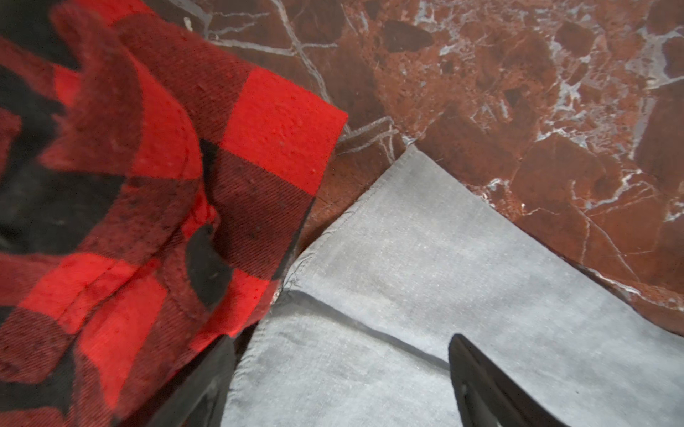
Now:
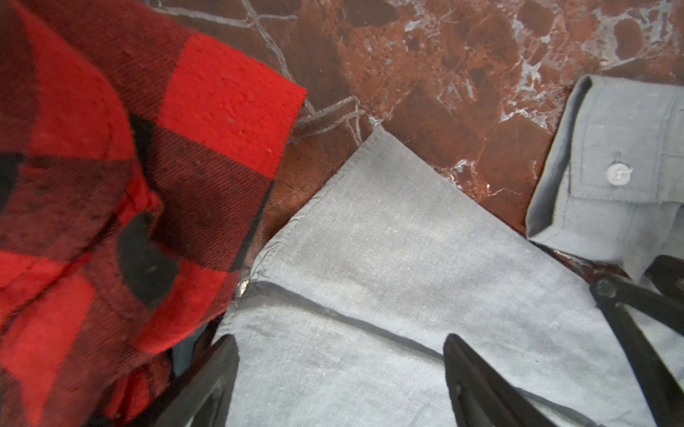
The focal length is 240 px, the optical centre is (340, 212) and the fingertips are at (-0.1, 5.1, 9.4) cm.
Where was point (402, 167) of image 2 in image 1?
[434, 184]
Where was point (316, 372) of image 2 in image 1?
[343, 383]
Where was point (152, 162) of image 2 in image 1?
[213, 179]
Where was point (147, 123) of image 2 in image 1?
[212, 146]
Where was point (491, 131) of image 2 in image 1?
[526, 150]
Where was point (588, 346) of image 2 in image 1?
[636, 380]
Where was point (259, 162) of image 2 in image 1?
[304, 180]
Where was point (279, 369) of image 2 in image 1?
[308, 377]
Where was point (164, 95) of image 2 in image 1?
[227, 122]
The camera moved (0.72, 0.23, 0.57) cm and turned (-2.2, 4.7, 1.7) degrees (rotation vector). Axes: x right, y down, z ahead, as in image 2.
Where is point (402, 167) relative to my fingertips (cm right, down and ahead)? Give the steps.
In image 1: (434, 184)
Lens distortion: small
With the camera's turn undone = (434, 184) rotated by (2.2, -4.7, -1.7) degrees = (411, 173)
Shift in x = 411 - 402 = 9 px, too small to triangulate
Depth by eye ≈ 13.5 cm
Right of the camera = (x - centre x) * depth / focal length = (402 - 340) * 13.5 / 240 = 3.5 cm
Down from the camera = (y - centre y) * depth / focal length = (167 - 212) * 13.5 / 240 = -2.5 cm
Offset = (right, down, depth) - fingertips = (3.5, -2.5, 13.5) - (-0.1, 5.1, 9.4) = (3.6, -7.6, 4.1) cm
Would the fingertips close on that exact spot? no
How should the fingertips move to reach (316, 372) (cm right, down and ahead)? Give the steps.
In image 1: (343, 383)
Lens distortion: small
With the camera's turn undone = (343, 383) rotated by (2.2, -4.7, -1.7) degrees = (328, 370)
Shift in x = 328 - 316 = 12 px
Pixels from centre = 328 - 340 = -12 px
Depth = (focal length * move right - pixels from centre * move ahead) / shift = (240 * 0.72 - (-12) * 0.57) / 12 = (172.8 - (-6.84)) / 12 = 179.64 / 12 = 15.0 cm
Right of the camera ≈ -1.5 cm
Down from the camera ≈ 9.3 cm
Offset = (right, down, depth) - fingertips = (-1.5, 9.3, 15.0) - (-0.1, 5.1, 9.4) = (-1.4, 4.2, 5.6) cm
Would the fingertips close on that exact spot? no
